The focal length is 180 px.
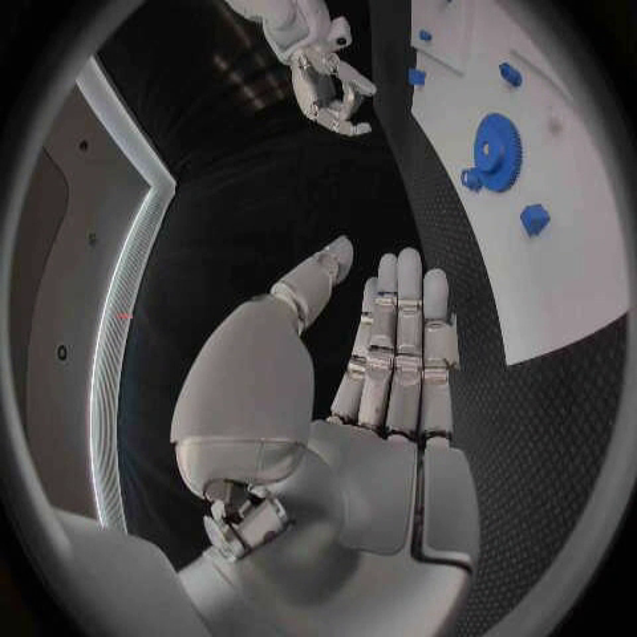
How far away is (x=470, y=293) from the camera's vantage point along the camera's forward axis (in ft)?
0.604

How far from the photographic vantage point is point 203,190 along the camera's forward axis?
3.923 ft

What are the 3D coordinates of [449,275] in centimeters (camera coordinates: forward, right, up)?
(23.8, 20.1, 5.5)

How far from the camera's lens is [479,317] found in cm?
16.6

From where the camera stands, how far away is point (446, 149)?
6.83 inches

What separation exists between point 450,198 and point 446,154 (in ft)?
0.174

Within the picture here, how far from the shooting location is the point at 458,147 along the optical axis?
0.485 feet

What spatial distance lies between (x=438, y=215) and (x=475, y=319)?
0.527 feet

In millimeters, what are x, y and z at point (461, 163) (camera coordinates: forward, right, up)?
(152, 176, 156)

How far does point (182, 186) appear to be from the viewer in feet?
4.420

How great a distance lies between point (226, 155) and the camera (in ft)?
4.079

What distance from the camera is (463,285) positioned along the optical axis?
198 mm

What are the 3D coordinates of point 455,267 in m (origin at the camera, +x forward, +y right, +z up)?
(0.216, 0.197, 0.060)

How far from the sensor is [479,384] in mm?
161
